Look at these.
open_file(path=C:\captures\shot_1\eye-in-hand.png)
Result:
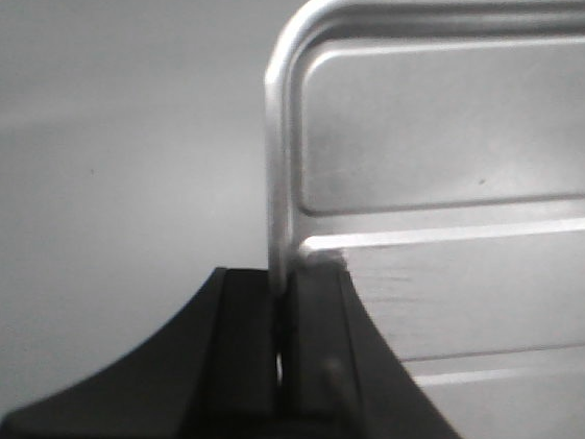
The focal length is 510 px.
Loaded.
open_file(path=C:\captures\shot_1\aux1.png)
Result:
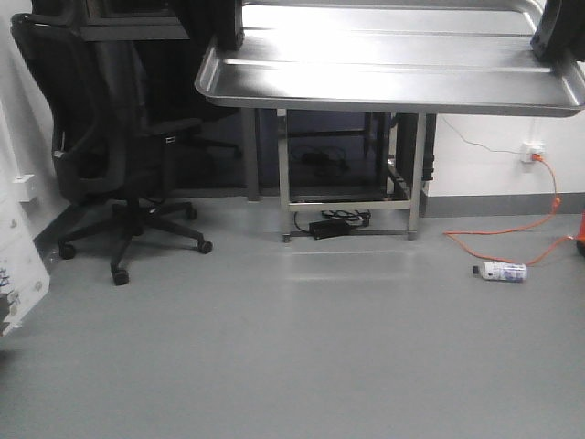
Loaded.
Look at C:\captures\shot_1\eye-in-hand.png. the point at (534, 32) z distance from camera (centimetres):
13
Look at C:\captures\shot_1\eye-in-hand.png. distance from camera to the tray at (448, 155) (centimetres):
14
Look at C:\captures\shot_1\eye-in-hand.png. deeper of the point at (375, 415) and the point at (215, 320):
point at (215, 320)
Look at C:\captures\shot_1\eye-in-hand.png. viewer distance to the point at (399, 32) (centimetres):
12
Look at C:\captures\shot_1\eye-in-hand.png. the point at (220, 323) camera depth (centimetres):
9
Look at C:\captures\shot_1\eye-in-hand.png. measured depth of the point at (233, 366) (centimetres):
8
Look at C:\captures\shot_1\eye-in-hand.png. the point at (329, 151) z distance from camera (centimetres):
13
